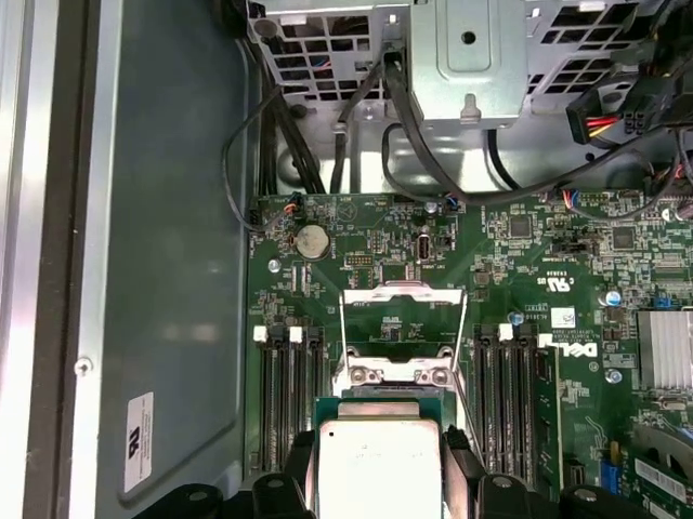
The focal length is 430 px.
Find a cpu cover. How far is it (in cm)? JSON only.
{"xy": [403, 293], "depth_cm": 25.0}
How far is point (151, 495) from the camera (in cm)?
15.4
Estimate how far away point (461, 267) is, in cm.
25.2
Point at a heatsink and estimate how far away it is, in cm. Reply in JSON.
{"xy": [663, 349], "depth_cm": 23.0}
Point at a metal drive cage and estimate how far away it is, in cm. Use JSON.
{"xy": [468, 60], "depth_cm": 18.0}
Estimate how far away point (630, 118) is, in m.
0.169
